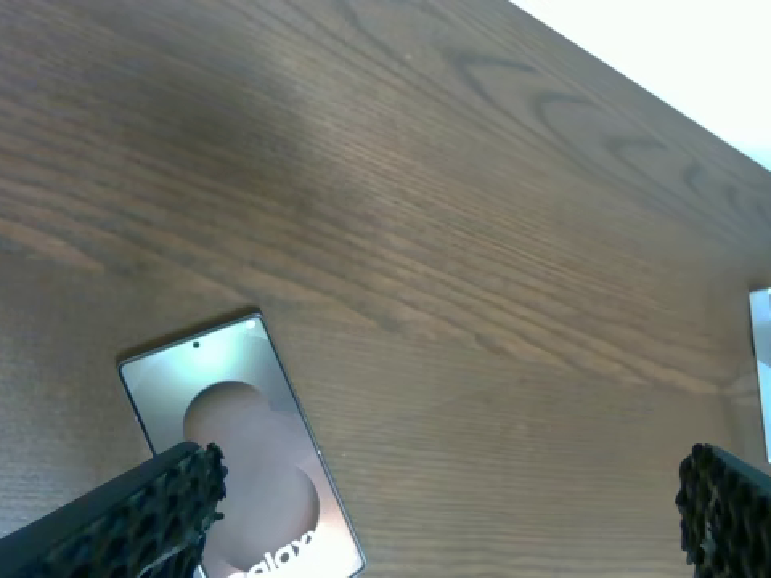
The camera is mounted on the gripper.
Measured at the fingertips, my distance to the phone seen at <208, 384> is 22.5cm.
